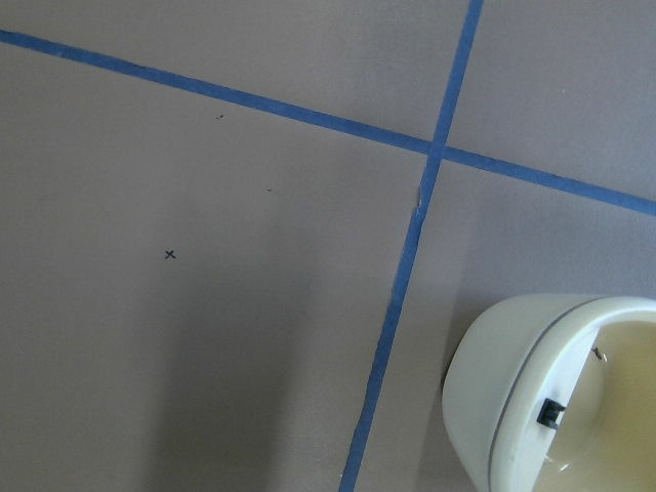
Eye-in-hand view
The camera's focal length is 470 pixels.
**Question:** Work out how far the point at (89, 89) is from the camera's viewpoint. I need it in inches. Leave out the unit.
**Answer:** 13.8

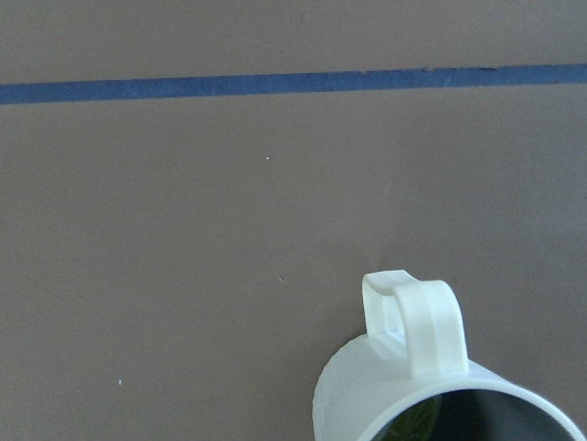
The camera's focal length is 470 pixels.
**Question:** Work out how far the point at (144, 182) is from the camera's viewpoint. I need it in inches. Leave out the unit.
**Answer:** 9.1

